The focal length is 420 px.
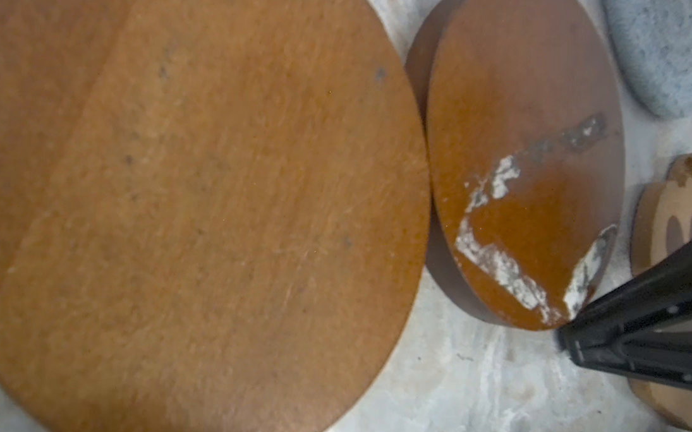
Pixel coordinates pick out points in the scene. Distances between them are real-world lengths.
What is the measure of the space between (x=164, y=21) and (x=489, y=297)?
111 millimetres

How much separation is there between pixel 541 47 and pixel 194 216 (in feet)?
0.424

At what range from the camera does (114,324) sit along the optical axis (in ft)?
0.220

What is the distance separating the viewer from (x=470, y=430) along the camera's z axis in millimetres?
145

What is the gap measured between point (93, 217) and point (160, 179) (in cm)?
1.4

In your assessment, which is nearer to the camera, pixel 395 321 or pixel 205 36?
pixel 205 36

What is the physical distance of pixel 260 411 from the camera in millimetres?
84

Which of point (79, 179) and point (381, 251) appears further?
point (381, 251)

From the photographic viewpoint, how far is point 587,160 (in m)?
0.174

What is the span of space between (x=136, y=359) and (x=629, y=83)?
0.764 ft

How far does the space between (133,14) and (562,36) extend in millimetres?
144

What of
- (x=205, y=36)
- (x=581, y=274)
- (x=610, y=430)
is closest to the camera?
(x=205, y=36)

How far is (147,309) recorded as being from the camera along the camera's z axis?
71 mm

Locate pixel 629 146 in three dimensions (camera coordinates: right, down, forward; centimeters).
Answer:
(12.2, -2.8, 22.4)

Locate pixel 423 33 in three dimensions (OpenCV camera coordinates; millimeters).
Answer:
(20, -48, 131)

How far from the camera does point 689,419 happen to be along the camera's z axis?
235 mm

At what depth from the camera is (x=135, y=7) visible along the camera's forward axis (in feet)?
0.239

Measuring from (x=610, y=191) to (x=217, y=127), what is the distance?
158 mm

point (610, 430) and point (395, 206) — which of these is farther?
point (610, 430)

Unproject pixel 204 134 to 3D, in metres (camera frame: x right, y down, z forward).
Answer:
(-0.028, -0.015, 0.080)

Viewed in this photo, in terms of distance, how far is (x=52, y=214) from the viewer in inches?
2.44

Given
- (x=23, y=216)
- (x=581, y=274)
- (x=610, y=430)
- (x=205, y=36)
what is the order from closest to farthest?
1. (x=23, y=216)
2. (x=205, y=36)
3. (x=581, y=274)
4. (x=610, y=430)

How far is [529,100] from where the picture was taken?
0.152 metres
